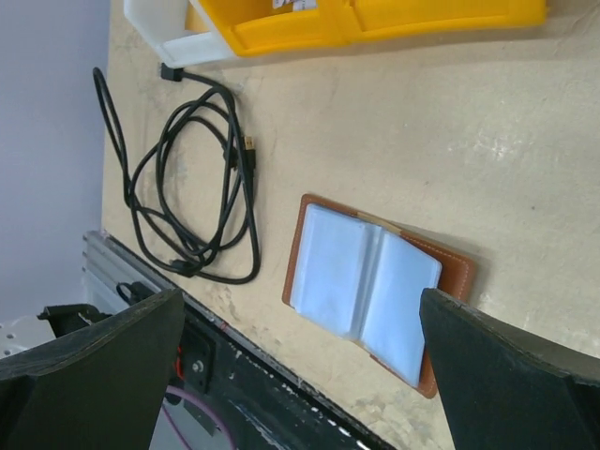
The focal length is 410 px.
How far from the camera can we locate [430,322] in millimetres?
135

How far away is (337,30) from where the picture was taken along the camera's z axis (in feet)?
0.896

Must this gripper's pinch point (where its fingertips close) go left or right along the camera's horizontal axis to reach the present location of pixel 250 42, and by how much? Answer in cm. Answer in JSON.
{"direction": "left", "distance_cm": 4.0}

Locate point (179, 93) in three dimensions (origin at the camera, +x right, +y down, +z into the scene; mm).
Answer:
(-141, -155, 481)

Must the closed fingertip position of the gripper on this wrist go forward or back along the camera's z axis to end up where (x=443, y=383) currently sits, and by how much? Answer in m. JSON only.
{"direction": "back", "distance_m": 0.026}

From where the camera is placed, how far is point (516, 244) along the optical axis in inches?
9.46

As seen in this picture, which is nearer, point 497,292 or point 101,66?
point 497,292

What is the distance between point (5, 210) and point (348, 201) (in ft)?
1.844

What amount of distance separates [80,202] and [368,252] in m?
0.576

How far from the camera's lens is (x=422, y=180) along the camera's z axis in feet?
0.915

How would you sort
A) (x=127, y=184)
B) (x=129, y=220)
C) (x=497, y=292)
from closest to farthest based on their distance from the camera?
(x=497, y=292) < (x=127, y=184) < (x=129, y=220)

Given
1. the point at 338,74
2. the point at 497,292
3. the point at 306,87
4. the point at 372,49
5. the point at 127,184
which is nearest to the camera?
the point at 497,292

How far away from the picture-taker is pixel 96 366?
0.086 m

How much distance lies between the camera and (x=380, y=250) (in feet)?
0.964

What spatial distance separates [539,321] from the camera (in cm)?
23.5

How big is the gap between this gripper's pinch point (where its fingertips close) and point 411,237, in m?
0.156

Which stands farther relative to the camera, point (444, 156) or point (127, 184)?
point (127, 184)

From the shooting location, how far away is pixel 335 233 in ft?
1.053

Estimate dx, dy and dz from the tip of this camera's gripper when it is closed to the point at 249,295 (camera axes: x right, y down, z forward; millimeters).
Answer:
(-51, 45, 273)

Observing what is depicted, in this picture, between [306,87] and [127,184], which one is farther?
[127,184]

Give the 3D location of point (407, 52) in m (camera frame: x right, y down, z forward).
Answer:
(0.074, -0.118, 0.280)

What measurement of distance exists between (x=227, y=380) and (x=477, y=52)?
0.396 m

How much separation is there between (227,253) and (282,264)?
0.276 ft

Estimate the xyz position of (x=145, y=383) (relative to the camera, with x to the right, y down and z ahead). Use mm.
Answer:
(-42, 44, 112)

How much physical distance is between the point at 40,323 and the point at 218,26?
336mm

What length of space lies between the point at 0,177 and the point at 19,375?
668 millimetres

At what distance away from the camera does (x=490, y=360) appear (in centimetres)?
9.2
